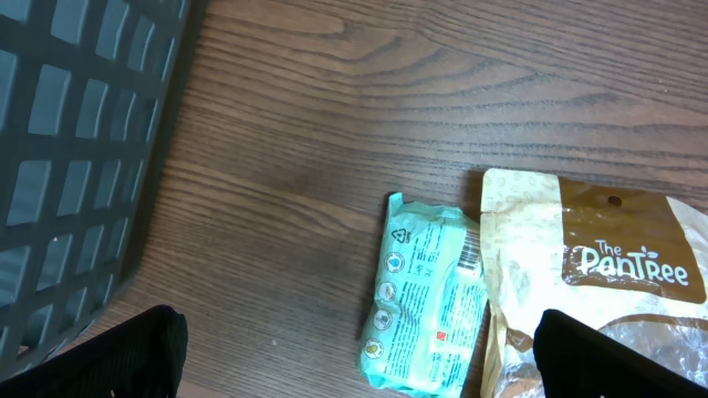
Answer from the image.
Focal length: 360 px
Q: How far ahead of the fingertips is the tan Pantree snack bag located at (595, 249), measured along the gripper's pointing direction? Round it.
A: approx. 0.09 metres
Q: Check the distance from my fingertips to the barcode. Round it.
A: approx. 0.15 metres
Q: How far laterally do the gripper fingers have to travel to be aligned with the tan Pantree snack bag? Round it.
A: right 0.13 metres
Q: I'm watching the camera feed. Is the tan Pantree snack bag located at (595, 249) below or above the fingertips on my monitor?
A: above
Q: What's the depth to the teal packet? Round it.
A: approx. 0.23 metres
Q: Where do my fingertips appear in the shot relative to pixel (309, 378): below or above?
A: above
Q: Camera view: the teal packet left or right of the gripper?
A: right
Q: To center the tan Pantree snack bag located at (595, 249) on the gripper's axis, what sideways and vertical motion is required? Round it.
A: right 0.13 metres / down 0.04 metres
